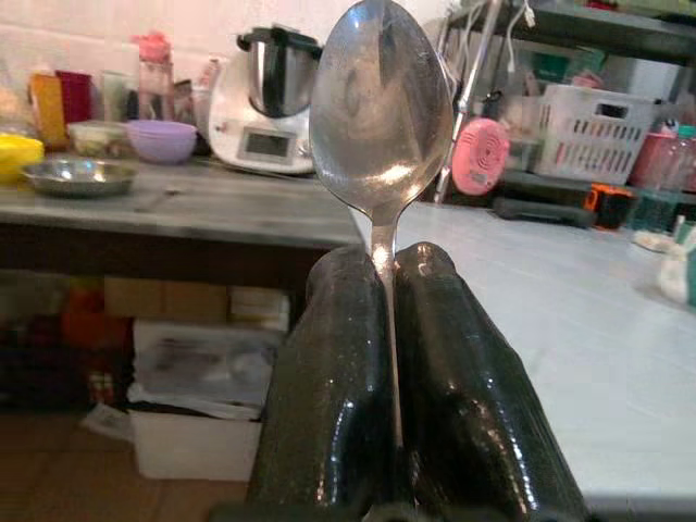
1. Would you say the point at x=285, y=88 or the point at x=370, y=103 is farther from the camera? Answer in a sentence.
The point at x=285, y=88 is further away.
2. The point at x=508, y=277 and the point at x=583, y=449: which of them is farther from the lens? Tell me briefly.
Farther: the point at x=508, y=277
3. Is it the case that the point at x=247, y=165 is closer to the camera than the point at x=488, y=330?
No.
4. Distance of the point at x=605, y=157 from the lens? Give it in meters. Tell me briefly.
About 0.936m.
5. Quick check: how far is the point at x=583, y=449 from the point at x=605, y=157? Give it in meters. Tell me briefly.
0.865m or so.
